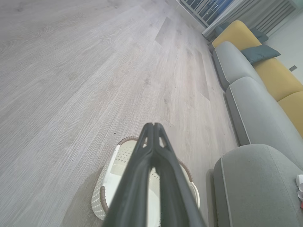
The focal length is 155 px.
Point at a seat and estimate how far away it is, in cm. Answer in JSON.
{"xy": [257, 186], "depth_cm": 58.8}
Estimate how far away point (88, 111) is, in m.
0.63
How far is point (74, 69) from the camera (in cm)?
70.7
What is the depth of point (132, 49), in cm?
115.6
